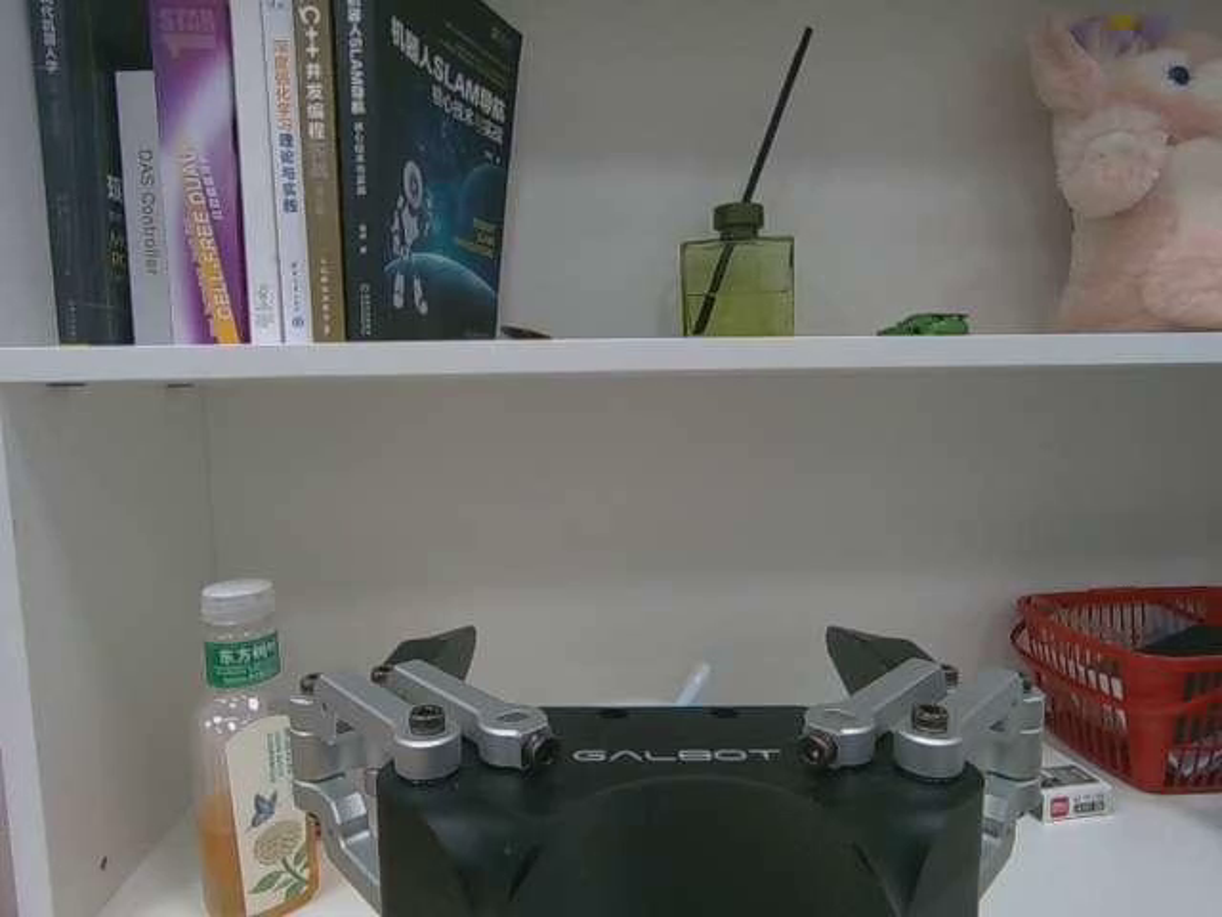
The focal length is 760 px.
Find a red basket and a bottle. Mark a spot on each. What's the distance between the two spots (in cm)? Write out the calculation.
Red basket: pixel (1135, 711), depth ≈ 56.4 cm
Bottle: pixel (753, 304), depth ≈ 59.7 cm
Difference across the image ≈ 42.3 cm
Depth difference = 59.7 − 56.4 = 3.3 cm
Distance = √(difference across the image² + depth difference²) = √(42.3² + 3.3²) = 42.4 cm
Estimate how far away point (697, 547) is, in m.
0.683
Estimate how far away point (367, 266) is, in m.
0.446
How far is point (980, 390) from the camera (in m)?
0.691
